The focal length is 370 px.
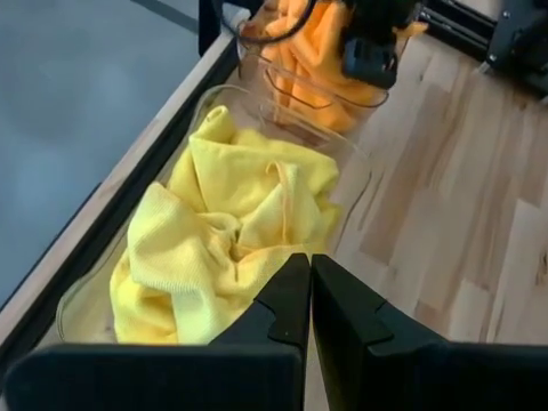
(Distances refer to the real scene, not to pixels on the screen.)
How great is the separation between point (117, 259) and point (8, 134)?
4.097 feet

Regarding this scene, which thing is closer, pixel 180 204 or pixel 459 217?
pixel 180 204

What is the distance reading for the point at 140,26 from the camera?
5.077ft

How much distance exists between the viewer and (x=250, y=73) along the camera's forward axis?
1.578ft

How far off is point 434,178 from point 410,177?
0.111ft

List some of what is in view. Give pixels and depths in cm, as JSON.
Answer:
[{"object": "orange basket", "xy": [304, 79], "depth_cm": 42.1}]

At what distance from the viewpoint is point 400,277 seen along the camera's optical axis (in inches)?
16.39

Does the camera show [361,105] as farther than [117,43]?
No

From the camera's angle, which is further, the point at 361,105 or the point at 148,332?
the point at 361,105

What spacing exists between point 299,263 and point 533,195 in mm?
524

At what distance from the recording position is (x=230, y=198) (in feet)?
1.06

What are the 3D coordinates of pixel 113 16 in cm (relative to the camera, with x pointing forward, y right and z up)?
(154.8, -66.9, 78.9)

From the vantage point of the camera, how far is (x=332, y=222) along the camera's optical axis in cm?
34.7

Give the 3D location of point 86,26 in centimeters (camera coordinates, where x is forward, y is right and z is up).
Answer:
(150.9, -76.3, 72.7)

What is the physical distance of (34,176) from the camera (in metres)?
1.26

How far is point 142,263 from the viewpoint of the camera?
0.27 meters

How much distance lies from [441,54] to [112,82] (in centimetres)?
125.8

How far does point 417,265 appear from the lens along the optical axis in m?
0.42
